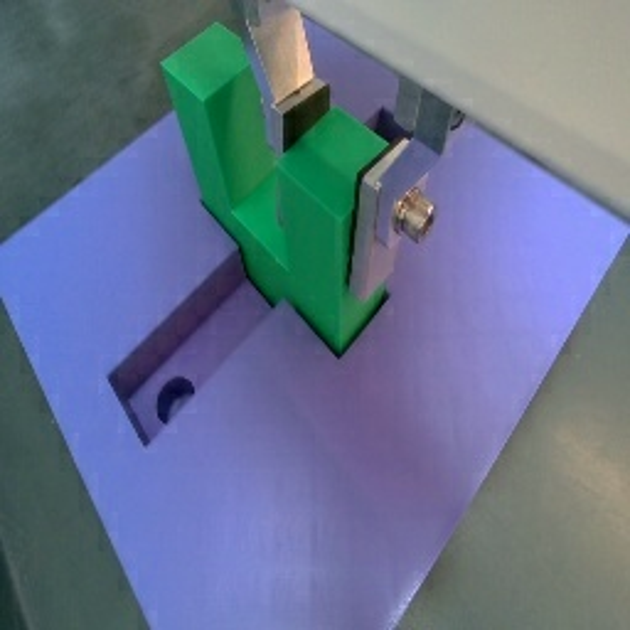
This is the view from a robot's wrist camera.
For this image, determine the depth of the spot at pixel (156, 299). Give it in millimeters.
183 mm
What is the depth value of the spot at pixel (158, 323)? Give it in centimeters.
17.8 cm
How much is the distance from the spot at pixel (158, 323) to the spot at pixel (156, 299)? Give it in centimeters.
1.1 cm
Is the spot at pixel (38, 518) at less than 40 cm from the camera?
yes
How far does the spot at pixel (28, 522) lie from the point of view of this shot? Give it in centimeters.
19.8 cm
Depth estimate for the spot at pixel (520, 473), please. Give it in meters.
0.188 m
